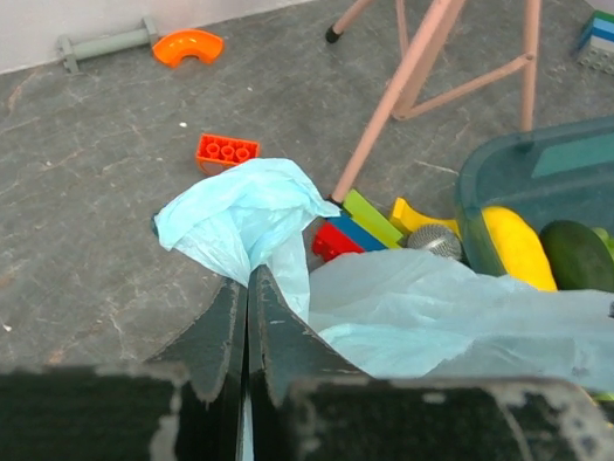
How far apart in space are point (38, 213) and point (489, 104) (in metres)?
0.554

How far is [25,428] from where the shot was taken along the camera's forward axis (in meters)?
0.029

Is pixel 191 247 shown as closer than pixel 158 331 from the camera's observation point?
Yes

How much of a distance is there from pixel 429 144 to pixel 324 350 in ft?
1.854

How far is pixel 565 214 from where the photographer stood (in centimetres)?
59.9

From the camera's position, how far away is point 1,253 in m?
0.481

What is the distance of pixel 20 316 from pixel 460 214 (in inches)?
16.89

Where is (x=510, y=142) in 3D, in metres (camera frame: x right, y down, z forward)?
(0.203, -0.089, 0.529)

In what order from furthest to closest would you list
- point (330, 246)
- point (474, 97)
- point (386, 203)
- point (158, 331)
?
1. point (474, 97)
2. point (386, 203)
3. point (330, 246)
4. point (158, 331)

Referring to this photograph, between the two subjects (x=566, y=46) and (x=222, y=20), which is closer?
(x=222, y=20)

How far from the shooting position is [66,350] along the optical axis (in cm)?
45.2

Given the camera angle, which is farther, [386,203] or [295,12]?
[295,12]

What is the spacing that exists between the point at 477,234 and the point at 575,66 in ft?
1.281

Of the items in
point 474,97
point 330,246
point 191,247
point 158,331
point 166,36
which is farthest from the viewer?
point 474,97

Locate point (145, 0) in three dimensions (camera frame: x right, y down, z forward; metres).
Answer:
(-0.198, -0.282, 0.594)

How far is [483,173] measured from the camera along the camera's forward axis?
52.8cm

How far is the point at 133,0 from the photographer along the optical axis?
0.587m

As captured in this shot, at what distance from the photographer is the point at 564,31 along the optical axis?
74.7 centimetres

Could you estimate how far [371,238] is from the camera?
1.684ft

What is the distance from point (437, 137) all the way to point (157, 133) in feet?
1.098

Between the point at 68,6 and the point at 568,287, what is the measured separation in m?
0.612

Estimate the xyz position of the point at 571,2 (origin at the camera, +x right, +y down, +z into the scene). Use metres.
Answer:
(0.389, -0.338, 0.778)

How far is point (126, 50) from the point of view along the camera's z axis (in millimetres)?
621
